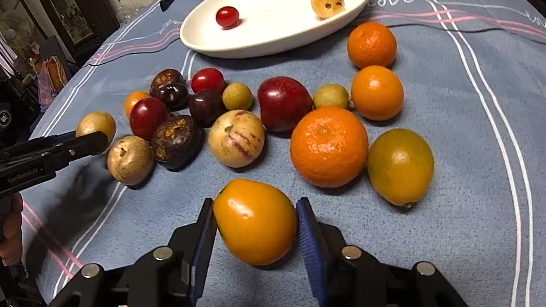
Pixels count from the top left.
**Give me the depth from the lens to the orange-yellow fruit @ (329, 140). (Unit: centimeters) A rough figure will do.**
13 cm.

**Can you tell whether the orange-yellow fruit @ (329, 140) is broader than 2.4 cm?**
Yes.

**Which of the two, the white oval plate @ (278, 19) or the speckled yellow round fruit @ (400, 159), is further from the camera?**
The white oval plate.

